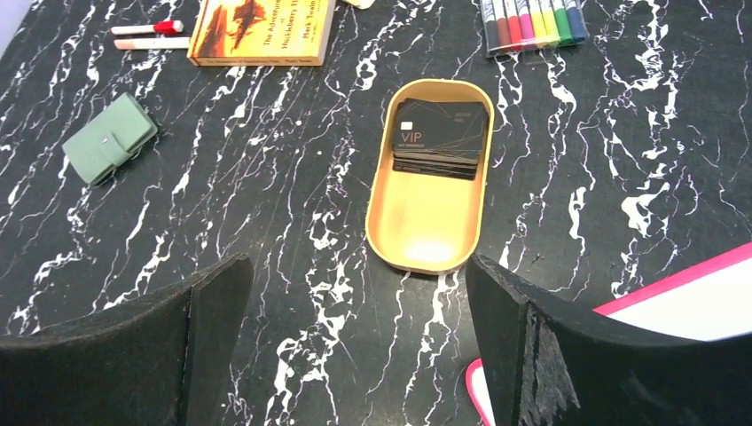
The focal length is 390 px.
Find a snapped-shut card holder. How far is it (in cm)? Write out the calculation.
Location: (103, 145)
Edges: (74, 169), (144, 111)
Span in the image = √((144 - 74)² + (169 - 111)²) = 91 px
Real span ≈ 11.1 cm
Depth = focal length × real span / span in the image = 390 × 11.1 / 91 = 47.6 cm
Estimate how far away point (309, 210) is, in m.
0.412
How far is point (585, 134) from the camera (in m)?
0.385
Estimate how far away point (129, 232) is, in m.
0.444
